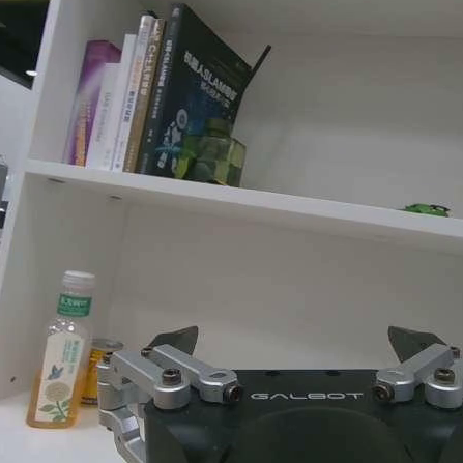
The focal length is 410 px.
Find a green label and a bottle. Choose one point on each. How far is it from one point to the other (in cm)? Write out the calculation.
Green label: pixel (71, 305), depth ≈ 54.3 cm
Bottle: pixel (60, 377), depth ≈ 52.9 cm
Offset across the image ≈ 9.3 cm
Depth offset = 54.3 − 52.9 = 1.4 cm
Straight-line distance = √(offset across the image² + depth offset²) = √(9.3² + 1.4²) = 9.4 cm
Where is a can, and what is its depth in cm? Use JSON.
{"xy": [102, 346], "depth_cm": 62.3}
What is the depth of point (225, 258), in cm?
72.0
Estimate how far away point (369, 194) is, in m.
0.660
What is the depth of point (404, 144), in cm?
65.1
